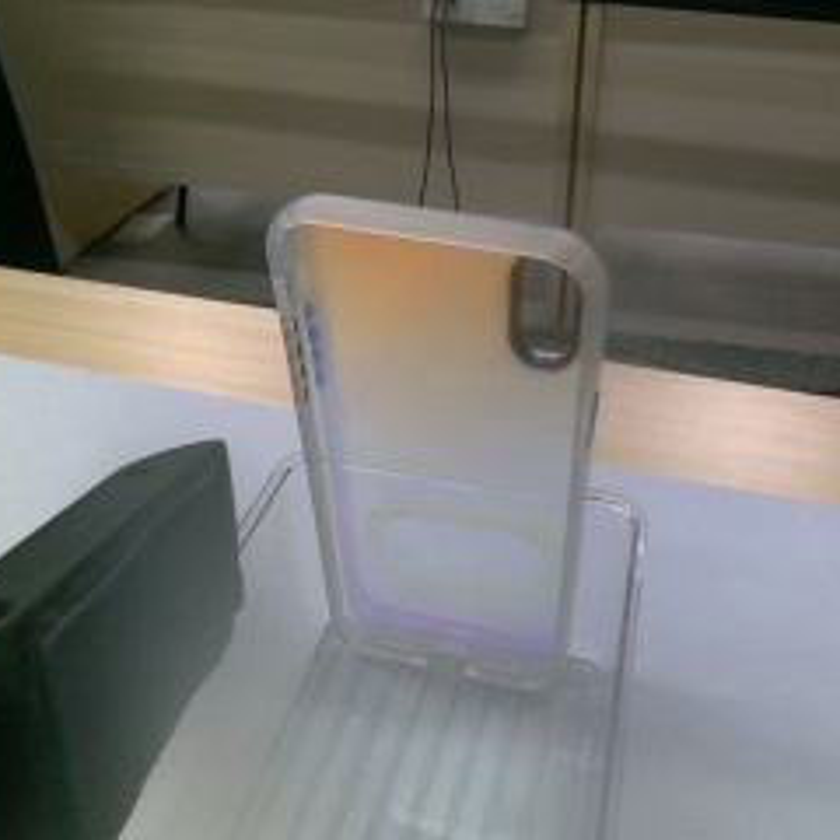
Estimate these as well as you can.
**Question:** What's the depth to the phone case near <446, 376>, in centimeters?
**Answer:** 17.7 centimeters or so.

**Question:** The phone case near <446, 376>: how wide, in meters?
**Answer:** Around 0.073 meters across.

